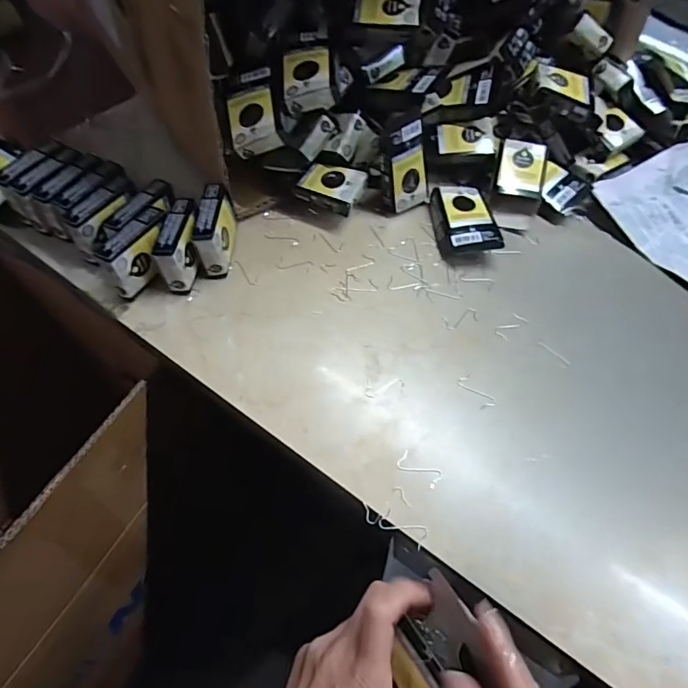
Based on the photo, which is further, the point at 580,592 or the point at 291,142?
the point at 291,142

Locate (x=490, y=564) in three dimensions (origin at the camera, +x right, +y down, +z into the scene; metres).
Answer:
(0.106, 0.159, 0.334)

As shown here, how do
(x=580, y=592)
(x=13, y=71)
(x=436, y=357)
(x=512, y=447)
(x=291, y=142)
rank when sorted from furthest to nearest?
1. (x=13, y=71)
2. (x=291, y=142)
3. (x=436, y=357)
4. (x=512, y=447)
5. (x=580, y=592)

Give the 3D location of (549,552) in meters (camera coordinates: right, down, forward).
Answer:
(0.154, 0.155, 0.344)

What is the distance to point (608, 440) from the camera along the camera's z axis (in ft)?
1.309

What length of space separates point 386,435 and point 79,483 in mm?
271

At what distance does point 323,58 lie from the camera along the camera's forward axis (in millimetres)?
444

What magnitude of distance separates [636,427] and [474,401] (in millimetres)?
144

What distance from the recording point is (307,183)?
49.0 cm

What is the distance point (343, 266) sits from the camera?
47.6cm

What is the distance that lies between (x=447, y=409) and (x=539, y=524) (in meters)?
0.111

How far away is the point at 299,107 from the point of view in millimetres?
447

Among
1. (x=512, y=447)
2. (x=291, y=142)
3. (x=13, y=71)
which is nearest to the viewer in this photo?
(x=512, y=447)

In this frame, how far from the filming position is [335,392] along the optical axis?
15.81 inches

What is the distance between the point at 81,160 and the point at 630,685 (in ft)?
2.013

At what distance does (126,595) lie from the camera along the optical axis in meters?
0.555

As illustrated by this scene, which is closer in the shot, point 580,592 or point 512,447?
point 580,592

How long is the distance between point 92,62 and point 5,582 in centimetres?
67.2

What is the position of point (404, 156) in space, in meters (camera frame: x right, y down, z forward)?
(0.064, -0.197, 0.485)

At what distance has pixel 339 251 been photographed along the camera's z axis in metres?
0.486

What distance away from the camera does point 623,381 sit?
428mm

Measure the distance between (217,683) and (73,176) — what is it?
754mm

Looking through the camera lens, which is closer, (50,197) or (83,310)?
(50,197)
